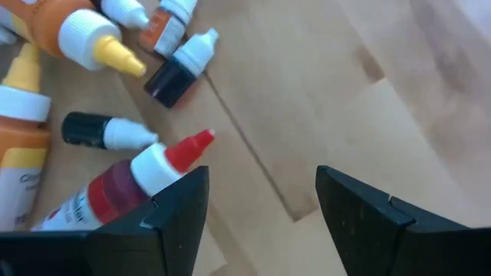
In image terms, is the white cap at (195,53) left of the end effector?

yes

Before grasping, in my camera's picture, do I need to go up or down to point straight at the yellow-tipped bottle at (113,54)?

up

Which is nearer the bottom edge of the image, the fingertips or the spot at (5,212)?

the spot at (5,212)

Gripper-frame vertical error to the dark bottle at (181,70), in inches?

up 1.7 in

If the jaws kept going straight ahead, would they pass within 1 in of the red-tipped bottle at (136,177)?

no

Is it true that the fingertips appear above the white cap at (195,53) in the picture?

no

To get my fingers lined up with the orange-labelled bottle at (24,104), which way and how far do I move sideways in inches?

left 4.8 in

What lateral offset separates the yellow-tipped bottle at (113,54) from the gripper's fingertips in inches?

left 3.1 in

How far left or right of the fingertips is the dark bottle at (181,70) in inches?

left 1.7 in

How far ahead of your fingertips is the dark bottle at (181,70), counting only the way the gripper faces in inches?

1.5 in

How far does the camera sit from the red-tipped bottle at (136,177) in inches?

4.6 in

